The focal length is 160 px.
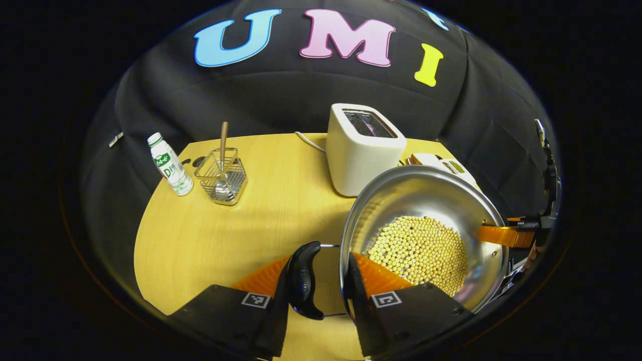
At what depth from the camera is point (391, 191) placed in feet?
0.62

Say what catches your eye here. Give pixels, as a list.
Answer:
- small white bottle (170, 164)
- wire basket (221, 175)

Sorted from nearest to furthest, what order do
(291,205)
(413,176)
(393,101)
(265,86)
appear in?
1. (413,176)
2. (291,205)
3. (265,86)
4. (393,101)

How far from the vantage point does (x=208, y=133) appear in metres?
0.53

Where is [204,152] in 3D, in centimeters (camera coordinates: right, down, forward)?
(-41.4, -12.4, 45.4)

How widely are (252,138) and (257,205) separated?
1.090 feet

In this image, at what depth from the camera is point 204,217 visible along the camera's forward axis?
0.934ft

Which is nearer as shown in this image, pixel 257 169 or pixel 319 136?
pixel 257 169

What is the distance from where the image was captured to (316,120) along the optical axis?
0.62 m

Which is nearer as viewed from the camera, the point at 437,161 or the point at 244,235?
the point at 244,235

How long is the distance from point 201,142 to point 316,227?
583 millimetres

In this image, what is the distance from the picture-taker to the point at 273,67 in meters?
0.40

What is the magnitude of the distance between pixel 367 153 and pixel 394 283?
0.748 ft

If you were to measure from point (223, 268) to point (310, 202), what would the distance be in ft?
0.81

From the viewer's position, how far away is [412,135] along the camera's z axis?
28.81 inches

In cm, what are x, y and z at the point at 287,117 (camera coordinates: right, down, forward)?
(-13.2, -29.9, 57.9)

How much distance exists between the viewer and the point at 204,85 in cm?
36.3

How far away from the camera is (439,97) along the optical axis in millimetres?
532
